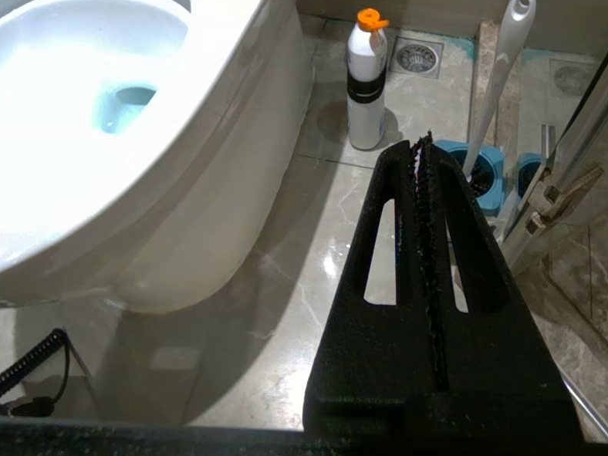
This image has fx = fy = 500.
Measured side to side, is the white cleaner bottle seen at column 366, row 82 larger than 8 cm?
No
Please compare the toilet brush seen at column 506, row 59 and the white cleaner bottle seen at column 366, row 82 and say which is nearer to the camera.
The toilet brush
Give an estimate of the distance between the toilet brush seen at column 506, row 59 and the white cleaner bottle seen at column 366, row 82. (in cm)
Roughly 27.0 cm
